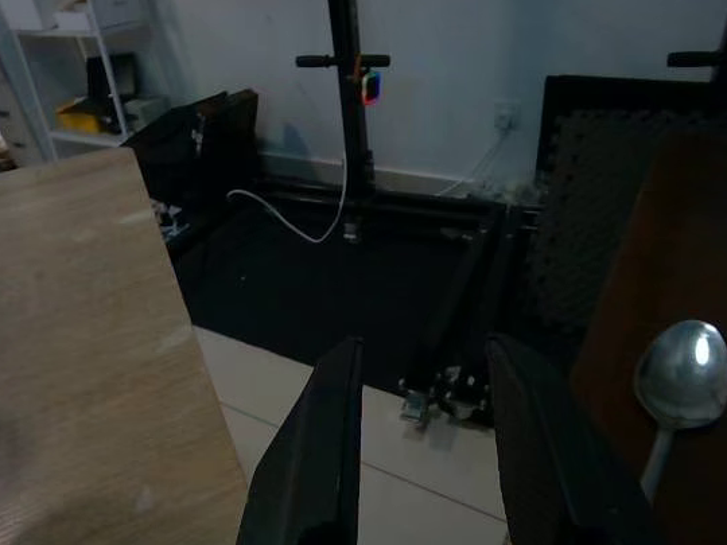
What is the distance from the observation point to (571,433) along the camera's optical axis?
0.076 meters

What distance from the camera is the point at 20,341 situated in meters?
0.327

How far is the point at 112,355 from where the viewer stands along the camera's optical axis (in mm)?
314

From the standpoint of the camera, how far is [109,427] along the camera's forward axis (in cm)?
27.0

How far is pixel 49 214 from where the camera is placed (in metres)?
0.465

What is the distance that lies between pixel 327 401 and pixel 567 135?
125.7 centimetres

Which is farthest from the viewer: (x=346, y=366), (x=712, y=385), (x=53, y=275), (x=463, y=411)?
(x=463, y=411)

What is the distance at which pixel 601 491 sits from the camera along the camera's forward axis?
68mm

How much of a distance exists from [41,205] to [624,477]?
1.713ft

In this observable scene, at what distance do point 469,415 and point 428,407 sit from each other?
77mm

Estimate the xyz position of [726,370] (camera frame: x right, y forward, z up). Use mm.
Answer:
(165, 249, -45)

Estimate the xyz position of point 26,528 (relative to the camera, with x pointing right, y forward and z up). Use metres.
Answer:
(-0.139, 0.227, -0.106)

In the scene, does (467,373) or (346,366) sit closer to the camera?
(346,366)

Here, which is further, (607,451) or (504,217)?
(504,217)

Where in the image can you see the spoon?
[677,384]

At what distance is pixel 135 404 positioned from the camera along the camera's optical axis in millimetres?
283

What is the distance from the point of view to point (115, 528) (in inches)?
8.86

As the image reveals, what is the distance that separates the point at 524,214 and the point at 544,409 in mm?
1388
